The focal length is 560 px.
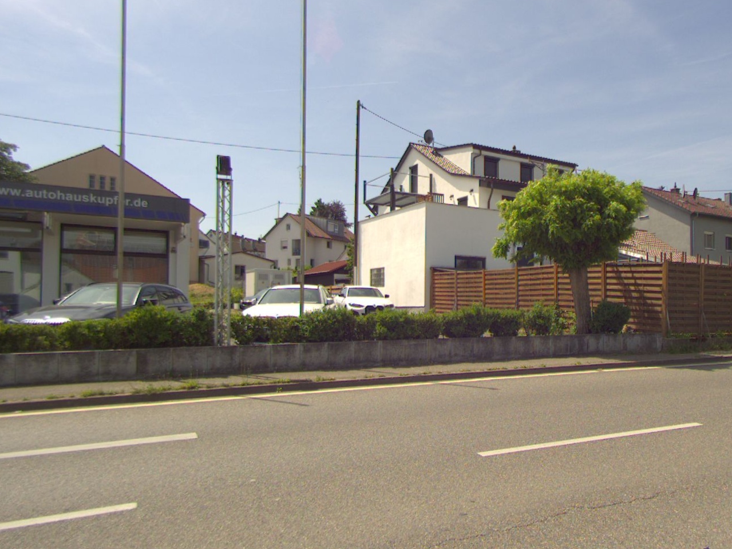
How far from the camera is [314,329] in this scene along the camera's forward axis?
10.3 meters

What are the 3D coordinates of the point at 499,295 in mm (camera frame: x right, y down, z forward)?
(4609, 667, 18931)

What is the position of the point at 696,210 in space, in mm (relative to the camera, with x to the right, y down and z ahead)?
(25093, -4698, 40163)

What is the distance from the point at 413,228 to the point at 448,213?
1.63m

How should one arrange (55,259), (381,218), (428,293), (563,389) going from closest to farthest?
(563,389), (55,259), (428,293), (381,218)

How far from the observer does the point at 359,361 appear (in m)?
10.4

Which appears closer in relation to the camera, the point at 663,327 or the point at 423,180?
the point at 663,327

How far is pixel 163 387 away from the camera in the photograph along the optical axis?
8009 millimetres

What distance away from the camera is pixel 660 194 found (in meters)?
41.5

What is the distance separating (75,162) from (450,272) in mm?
39938

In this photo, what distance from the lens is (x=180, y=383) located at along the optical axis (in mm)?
8152

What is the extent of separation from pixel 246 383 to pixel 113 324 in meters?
2.46

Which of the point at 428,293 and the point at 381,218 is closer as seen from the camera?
the point at 428,293

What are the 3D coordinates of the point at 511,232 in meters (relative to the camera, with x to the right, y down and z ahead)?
(3.37, -0.94, 12.69)

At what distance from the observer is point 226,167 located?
391 inches

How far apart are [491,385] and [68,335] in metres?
6.50

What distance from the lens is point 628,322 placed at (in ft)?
45.7

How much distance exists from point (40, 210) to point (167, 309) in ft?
35.3

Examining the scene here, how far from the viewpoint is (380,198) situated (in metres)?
34.1

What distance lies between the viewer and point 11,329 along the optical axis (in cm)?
891

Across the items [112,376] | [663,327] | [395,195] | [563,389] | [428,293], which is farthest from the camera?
[395,195]

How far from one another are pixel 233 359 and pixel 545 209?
24.1 ft

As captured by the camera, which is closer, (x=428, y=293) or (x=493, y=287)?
(x=493, y=287)
